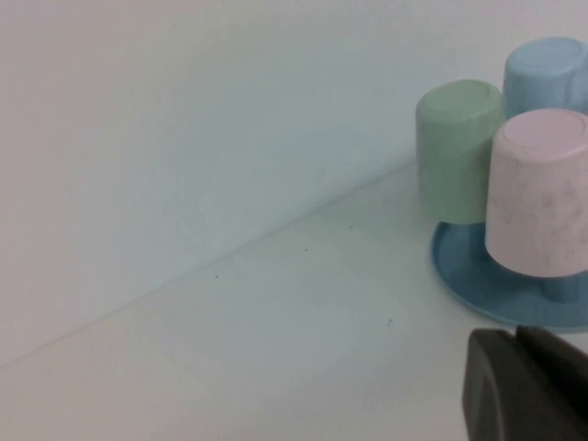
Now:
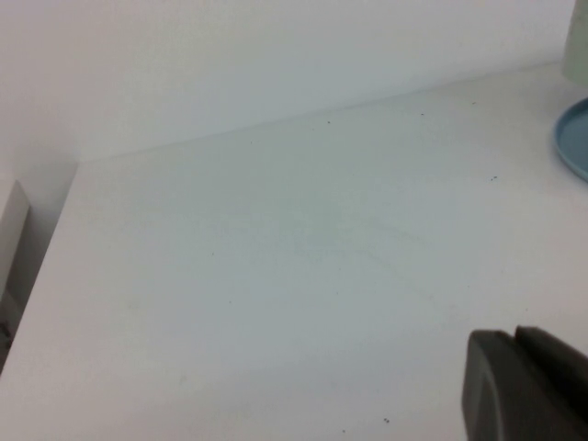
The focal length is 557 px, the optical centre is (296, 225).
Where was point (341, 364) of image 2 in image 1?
out of view
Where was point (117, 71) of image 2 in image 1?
[14, 300]
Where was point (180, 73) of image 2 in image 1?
[83, 283]
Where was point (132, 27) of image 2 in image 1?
[21, 257]
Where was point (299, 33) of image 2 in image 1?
[197, 215]
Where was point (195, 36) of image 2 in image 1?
[90, 247]
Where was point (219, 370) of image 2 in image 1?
out of view
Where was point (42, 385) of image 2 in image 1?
out of view
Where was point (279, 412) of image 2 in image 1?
out of view
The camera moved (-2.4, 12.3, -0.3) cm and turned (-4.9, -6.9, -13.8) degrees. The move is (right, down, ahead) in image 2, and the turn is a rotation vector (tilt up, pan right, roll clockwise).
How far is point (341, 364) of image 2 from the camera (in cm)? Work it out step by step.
In image 1: out of view, so can't triangulate
Depth by eye ≈ 35.3 cm
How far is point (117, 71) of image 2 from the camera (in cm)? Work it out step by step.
In image 1: (14, 300)
Lens distortion: small
With the camera's turn undone = (14, 300) rotated by (4.9, 6.9, 13.8) degrees = (90, 192)
Parallax in y = 192 - 71 = 121 px
Pixels from centre = 192 - 225 = -33 px
Depth = (focal length · move down - pixels from centre · move ahead) / parallax = (557 · 12.3 - (-33) · (-0.3)) / 121 = (6851.1 - 9.9) / 121 = 6841.2 / 121 = 56.5 cm
